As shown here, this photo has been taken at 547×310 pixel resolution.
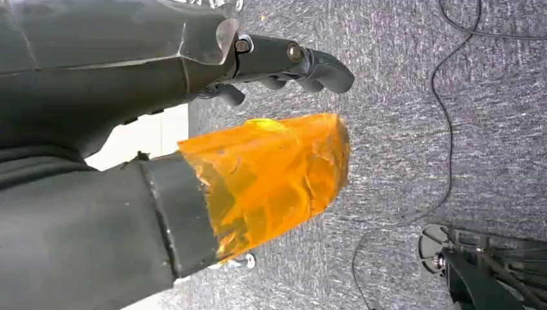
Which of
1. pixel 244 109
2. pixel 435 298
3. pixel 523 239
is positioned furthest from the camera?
pixel 244 109

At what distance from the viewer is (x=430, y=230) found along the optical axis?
18.94 inches

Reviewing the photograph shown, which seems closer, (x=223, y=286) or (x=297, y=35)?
(x=297, y=35)

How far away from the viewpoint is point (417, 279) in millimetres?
509

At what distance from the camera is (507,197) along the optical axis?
409 mm

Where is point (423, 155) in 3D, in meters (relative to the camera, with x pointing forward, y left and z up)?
(0.496, -0.262, 0.002)

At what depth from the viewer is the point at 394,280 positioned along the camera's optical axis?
0.54 m

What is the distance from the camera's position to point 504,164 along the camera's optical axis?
41.1cm

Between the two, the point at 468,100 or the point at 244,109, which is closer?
the point at 468,100

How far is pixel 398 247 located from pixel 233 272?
1.973ft

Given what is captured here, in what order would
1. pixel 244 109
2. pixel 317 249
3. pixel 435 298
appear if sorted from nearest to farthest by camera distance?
1. pixel 435 298
2. pixel 317 249
3. pixel 244 109

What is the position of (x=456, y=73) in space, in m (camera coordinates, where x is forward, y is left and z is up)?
(0.455, -0.296, 0.138)

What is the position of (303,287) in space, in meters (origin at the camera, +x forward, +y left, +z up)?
(0.715, -0.065, -0.341)

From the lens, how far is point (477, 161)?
436 mm

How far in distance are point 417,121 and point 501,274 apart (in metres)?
0.27

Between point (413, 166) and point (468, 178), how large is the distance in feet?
0.29

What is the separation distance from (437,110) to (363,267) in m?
0.35

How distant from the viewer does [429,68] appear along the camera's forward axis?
1.589 ft

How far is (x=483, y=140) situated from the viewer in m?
0.43

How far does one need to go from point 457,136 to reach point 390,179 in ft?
0.46

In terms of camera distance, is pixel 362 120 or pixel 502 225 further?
pixel 362 120

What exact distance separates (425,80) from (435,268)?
0.33 m

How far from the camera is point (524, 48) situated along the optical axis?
1.291 feet
